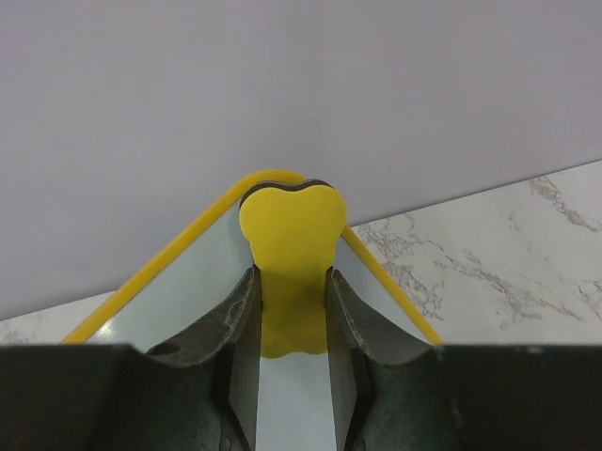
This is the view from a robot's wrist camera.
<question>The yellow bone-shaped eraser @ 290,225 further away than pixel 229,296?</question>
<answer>yes</answer>
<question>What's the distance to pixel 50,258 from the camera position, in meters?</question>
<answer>0.350 m</answer>
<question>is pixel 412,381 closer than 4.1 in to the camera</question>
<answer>yes</answer>
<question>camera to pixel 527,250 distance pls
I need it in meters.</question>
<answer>0.325 m</answer>
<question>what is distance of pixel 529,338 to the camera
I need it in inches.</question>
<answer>11.6 in</answer>
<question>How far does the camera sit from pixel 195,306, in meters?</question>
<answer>0.171 m</answer>
